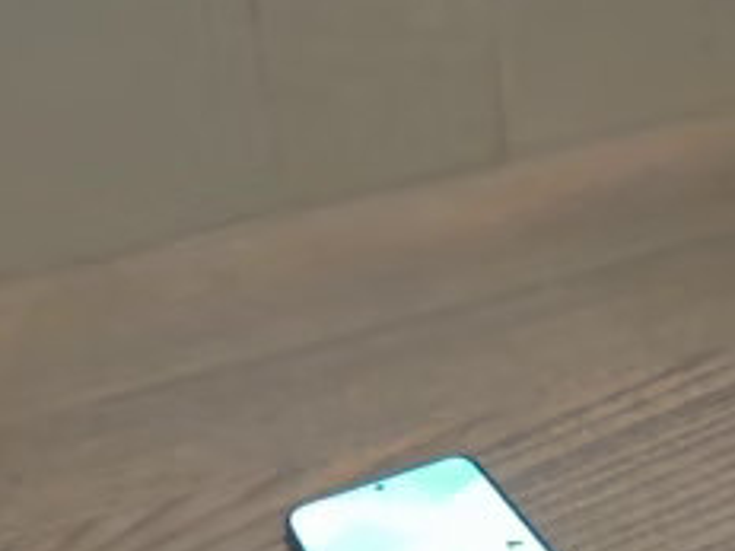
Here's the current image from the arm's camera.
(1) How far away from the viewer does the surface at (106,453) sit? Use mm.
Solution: 422 millimeters
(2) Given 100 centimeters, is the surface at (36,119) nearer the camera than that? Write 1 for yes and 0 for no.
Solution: 1
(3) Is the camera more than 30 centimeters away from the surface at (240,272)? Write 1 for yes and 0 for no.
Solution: 1
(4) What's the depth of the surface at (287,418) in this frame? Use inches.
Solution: 17.1 inches
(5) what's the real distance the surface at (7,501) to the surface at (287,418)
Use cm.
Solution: 11.9 centimeters
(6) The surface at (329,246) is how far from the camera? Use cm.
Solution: 58.2 centimeters
